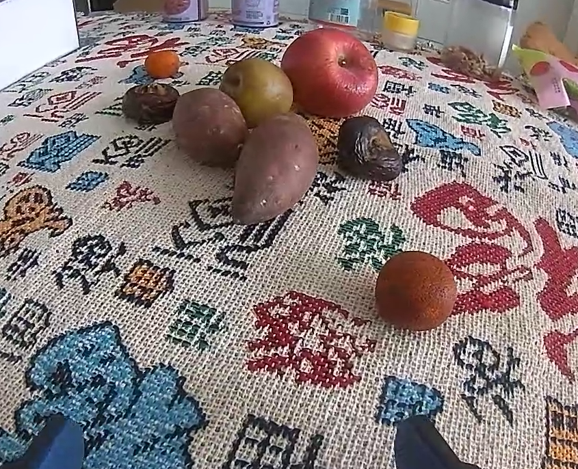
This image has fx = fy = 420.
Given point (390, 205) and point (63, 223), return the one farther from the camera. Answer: Point (390, 205)
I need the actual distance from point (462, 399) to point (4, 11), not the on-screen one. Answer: About 0.498 meters
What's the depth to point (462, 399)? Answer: About 0.137 meters
